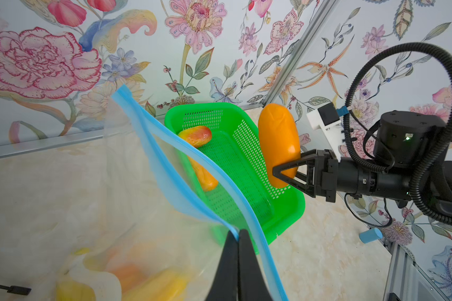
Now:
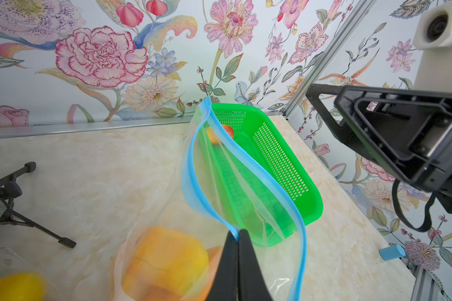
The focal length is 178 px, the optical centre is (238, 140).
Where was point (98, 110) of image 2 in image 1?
[49, 124]
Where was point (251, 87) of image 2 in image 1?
[227, 82]
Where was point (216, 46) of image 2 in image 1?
[182, 41]
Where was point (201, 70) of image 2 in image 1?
[168, 69]
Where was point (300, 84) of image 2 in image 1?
[278, 74]
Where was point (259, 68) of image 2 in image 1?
[234, 61]
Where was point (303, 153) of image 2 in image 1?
hidden
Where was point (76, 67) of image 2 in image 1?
[8, 79]
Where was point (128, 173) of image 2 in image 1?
[93, 194]
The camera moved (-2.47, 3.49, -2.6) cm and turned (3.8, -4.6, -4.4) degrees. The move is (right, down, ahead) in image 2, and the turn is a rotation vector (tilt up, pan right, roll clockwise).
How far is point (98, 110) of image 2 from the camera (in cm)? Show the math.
In image 1: (49, 124)
Lens distortion: small
With the camera's turn undone = (49, 124) rotated by (-3.8, 4.6, 4.4) degrees = (79, 124)
Disparity in x = 79 − 98 = -19 px
Pixels from centre = 79 − 238 = -159 px
Depth = (focal length × move right − pixels from centre × move ahead) / disparity = (178 × (-2.47) − (-159) × (-2.6)) / (-19) = (-439.66 − 413.4) / (-19) = -853.06 / (-19) = 44.9 cm
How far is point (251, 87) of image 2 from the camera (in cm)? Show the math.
In image 1: (227, 82)
Lens distortion: small
With the camera's turn undone = (227, 82) rotated by (-3.8, 4.6, 4.4) degrees = (245, 95)
Disparity in y = 95 − 87 = 8 px, too small to triangulate
Depth ≈ 68.0 cm
